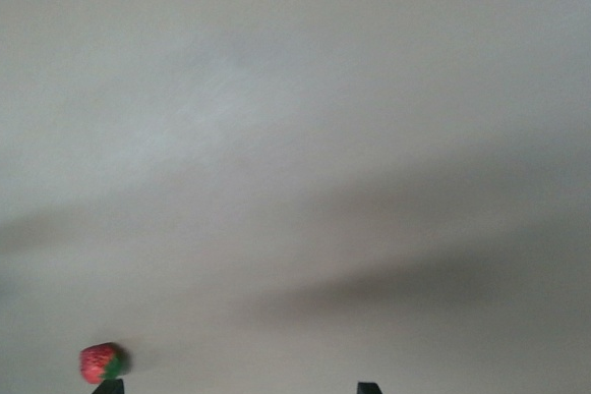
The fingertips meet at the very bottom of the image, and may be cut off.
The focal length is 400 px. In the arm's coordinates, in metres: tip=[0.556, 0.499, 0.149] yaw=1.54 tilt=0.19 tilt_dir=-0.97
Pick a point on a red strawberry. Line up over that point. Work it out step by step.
Red strawberry: pixel (101, 360)
Where the gripper would land: (283, 280)
Error right in the picture ≈ -0.153 m
Error up in the picture ≈ -0.072 m
Picture right, in the arm's axes = (cos(yaw), sin(yaw)) = (cos(1.54), sin(1.54)) = (0.031, 1.000)
Picture up, in the arm's axes = (-sin(yaw), cos(yaw)) = (-1.000, 0.031)
Move = error right × picture right + error up × picture up = -0.153 × (0.031, 1.000) + (-0.072) × (-1.000, 0.031) = (0.067, -0.155) m
Goal = tip + move = (0.556, 0.499) + (0.067, -0.155) = (0.623, 0.344) m
Length of the move = √(0.067² + (-0.155)²) = 0.169 m
Lined up to begin with (within 0.02 m)? 0.169 ≥ 0.02, so no
